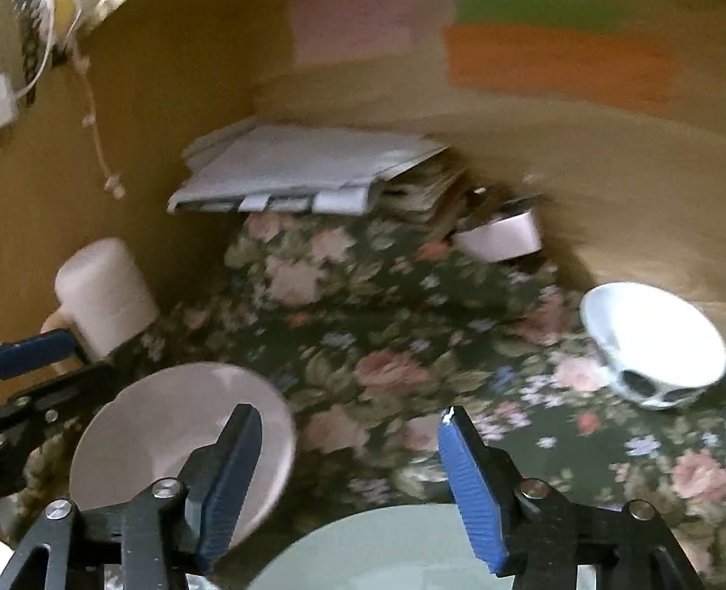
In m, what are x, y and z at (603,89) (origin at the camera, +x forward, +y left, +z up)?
(0.241, -0.202, 0.176)

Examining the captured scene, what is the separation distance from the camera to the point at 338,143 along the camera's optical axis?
35.1cm

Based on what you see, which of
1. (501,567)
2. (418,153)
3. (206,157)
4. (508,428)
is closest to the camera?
(501,567)

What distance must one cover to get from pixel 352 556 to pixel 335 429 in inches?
4.40

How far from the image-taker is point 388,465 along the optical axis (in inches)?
9.52

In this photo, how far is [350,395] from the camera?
0.298 metres

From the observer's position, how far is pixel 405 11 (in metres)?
0.289

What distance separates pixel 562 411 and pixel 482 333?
0.105m

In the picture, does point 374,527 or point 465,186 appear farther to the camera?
point 465,186

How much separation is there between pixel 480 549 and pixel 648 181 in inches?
13.31

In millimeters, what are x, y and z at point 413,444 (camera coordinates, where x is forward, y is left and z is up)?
(253, -36, -104)

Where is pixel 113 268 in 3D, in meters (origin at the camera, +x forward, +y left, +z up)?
(0.271, 0.206, 0.025)

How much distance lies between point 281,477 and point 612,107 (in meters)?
0.368

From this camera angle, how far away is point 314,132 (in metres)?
0.392

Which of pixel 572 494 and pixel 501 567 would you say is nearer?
pixel 501 567

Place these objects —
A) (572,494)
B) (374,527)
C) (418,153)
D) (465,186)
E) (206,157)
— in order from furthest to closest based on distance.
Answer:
1. (206,157)
2. (465,186)
3. (418,153)
4. (572,494)
5. (374,527)

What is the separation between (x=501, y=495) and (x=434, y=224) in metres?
0.260

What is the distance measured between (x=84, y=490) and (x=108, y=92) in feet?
1.139

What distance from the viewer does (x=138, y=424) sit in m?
0.242

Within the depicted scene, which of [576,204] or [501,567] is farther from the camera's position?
[576,204]

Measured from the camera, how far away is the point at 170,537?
0.056 metres

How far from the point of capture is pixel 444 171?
0.350 m

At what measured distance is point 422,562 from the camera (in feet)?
0.549
